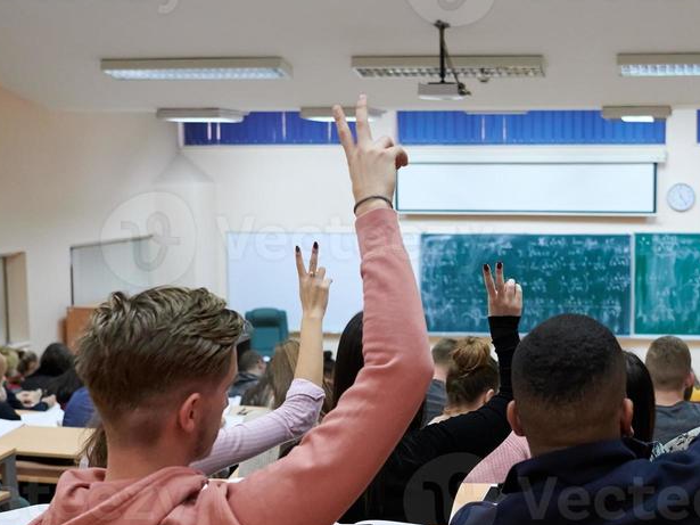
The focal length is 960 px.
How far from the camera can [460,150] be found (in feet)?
32.4

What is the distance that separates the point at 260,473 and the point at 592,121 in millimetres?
8695

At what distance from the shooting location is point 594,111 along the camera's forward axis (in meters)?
9.33

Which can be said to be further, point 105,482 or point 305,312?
point 305,312

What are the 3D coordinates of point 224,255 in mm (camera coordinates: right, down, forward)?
(-1310, -72, 10876)

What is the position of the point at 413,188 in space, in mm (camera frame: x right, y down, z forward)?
(681, -770, 10021)

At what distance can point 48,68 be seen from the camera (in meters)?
7.61

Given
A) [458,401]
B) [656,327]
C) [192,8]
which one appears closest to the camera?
[458,401]

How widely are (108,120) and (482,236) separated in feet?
12.4

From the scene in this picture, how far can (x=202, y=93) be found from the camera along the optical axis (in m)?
8.06

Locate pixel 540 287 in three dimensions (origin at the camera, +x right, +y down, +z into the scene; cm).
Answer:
(194, 25, 962)

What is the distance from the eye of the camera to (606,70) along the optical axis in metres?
6.59

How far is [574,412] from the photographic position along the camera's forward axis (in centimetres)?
130

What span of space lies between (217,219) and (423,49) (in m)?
4.88

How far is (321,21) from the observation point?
6.19 m

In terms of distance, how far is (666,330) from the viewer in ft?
30.5

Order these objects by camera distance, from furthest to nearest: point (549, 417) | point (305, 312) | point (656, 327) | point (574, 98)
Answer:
point (656, 327)
point (574, 98)
point (305, 312)
point (549, 417)

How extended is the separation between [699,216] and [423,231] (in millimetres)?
2839

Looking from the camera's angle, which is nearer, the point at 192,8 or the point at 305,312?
the point at 305,312

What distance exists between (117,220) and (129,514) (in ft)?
29.7

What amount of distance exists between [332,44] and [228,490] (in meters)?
5.57

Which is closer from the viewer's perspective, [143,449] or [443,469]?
[143,449]

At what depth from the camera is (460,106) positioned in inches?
317
